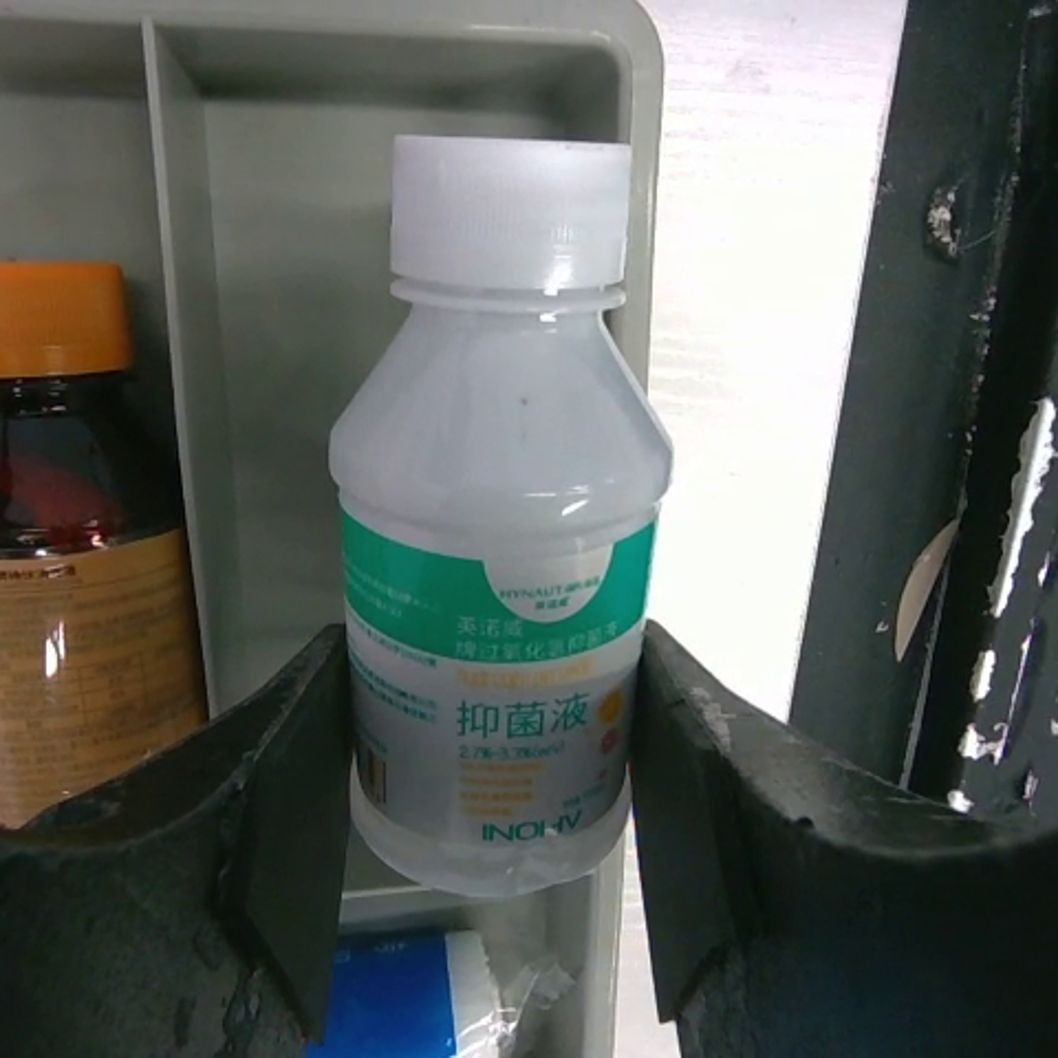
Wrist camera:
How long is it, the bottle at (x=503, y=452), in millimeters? 98
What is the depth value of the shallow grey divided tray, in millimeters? 143
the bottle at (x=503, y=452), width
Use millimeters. 40
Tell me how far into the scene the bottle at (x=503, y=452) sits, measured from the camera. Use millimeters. 99
